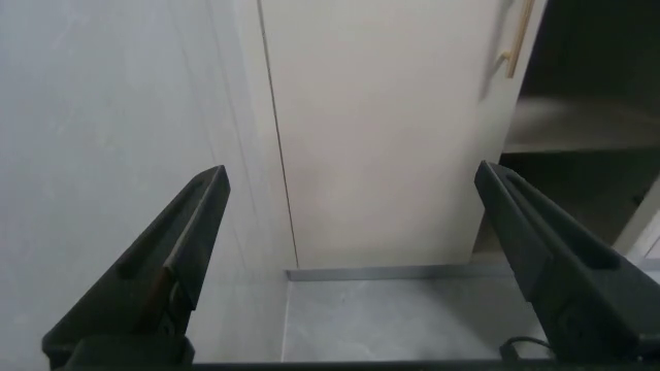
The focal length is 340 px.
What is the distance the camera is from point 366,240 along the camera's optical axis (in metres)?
0.67

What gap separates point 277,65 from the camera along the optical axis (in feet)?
1.46

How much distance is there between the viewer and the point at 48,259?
5.58 inches

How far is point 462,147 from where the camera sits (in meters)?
0.54

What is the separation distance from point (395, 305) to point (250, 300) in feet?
1.52

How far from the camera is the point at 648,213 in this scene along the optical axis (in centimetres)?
64.4

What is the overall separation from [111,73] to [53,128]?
0.167 ft

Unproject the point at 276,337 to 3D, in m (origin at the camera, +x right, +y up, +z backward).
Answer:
(-0.104, -0.290, -0.647)

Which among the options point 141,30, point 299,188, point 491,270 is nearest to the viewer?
point 141,30

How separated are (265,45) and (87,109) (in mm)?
305

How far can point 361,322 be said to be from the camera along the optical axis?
2.537ft

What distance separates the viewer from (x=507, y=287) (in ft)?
2.77

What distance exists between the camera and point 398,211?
0.62 m

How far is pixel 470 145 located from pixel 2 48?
539 millimetres

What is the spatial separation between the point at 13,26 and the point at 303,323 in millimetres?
742

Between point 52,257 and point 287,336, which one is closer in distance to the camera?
point 52,257

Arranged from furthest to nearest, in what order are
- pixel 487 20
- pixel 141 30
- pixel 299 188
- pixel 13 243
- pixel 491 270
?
pixel 491 270, pixel 299 188, pixel 487 20, pixel 141 30, pixel 13 243

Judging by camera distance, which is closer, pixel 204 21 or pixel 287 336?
pixel 204 21

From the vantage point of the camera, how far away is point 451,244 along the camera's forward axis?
0.68 meters

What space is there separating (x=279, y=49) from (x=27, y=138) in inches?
13.56

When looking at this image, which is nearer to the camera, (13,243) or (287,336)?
(13,243)

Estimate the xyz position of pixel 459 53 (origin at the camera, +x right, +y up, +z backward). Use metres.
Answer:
(0.170, 0.179, -0.443)

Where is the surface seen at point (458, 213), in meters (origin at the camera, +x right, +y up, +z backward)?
(0.239, -0.048, -0.628)
